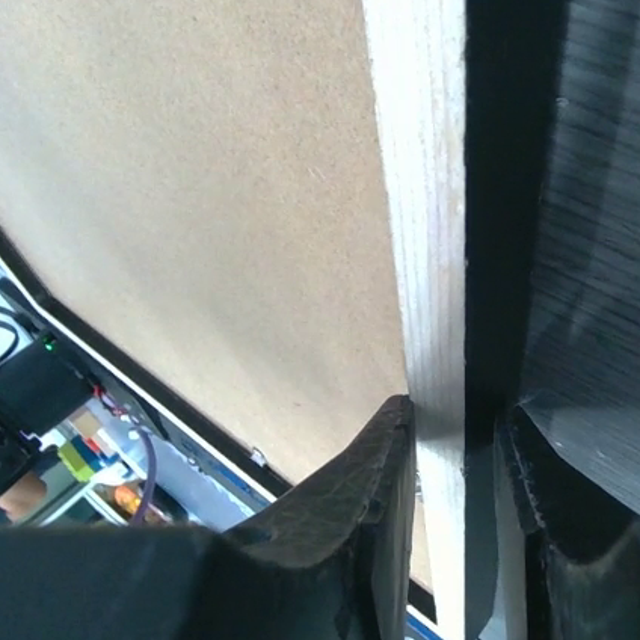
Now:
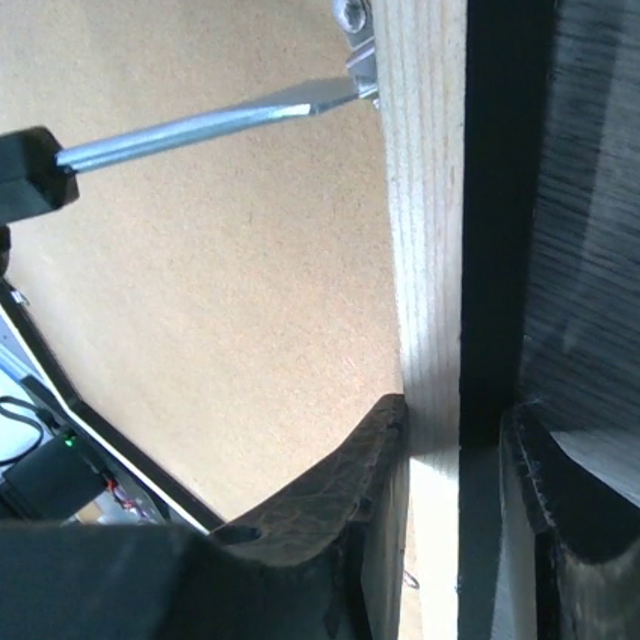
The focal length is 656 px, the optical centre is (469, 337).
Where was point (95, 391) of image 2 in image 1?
[66, 287]
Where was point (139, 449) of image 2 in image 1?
[115, 345]
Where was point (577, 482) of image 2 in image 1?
on the gripper
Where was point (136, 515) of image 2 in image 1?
[127, 422]
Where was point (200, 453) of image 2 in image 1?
[172, 341]
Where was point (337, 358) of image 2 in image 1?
[302, 174]
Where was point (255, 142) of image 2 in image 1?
out of view
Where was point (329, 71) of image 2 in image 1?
out of view
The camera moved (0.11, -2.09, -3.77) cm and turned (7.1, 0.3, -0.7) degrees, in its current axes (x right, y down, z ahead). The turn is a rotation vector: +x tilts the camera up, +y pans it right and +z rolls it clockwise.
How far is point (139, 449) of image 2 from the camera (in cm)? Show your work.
In image 1: (115, 345)
Lens distortion: small
With the camera's turn undone = (115, 345) rotated by (-7.1, -0.3, 0.7) degrees = (107, 423)
Parallax in x = 107 - 139 = -32 px
Pixels from centre = 107 - 469 = -362 px
Depth = (focal length · move right - pixels from centre · move ahead) / parallax = (656 · 0.11 - (-362) · (-3.77)) / (-32) = (72.16 - 1364.74) / (-32) = -1292.58 / (-32) = 40.4 cm
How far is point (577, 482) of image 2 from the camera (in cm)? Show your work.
In image 1: it moves with the camera, so can't triangulate
Estimated depth ≈ 9.5 cm
